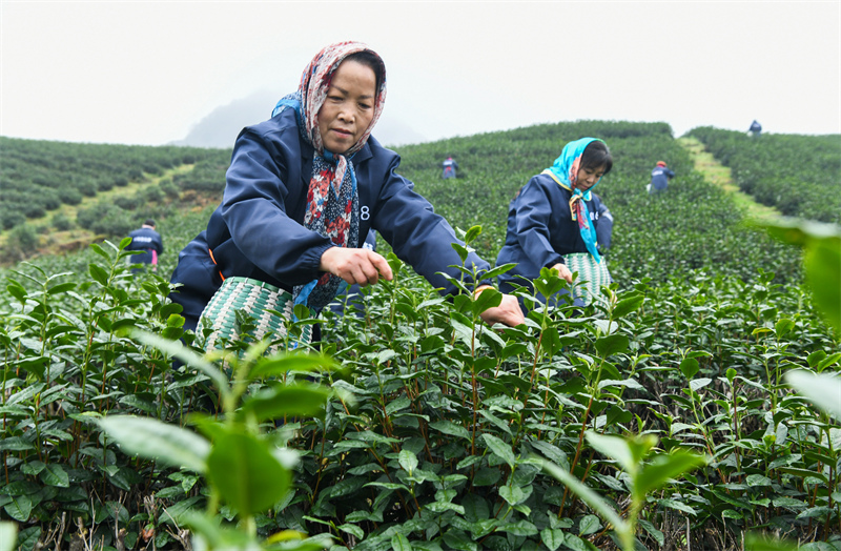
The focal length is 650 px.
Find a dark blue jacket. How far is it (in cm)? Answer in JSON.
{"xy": [282, 207], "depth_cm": 134.1}
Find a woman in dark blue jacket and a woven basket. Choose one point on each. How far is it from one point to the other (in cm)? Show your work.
Woman in dark blue jacket: pixel (320, 200), depth ≈ 144.0 cm
Woven basket: pixel (251, 308), depth ≈ 139.1 cm
Offset in the image plane ≈ 27.3 cm
Depth offset = 144.0 − 139.1 = 4.9 cm
Distance = √(offset in the image plane² + depth offset²) = √(27.3² + 4.9²) = 27.7 cm
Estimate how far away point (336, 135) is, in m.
1.440
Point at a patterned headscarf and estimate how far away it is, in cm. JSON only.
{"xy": [328, 166], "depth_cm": 147.4}
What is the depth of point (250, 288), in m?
1.415
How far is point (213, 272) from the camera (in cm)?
153.4
